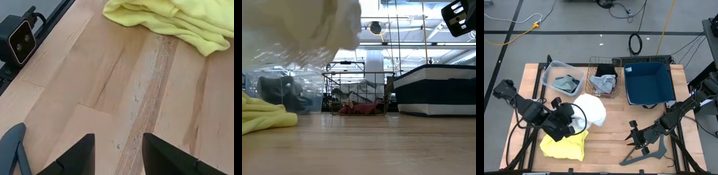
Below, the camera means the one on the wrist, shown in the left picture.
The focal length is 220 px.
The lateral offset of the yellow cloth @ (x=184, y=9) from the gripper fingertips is 11.8 cm right.
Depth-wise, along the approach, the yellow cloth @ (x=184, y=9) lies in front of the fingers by 25.1 cm.
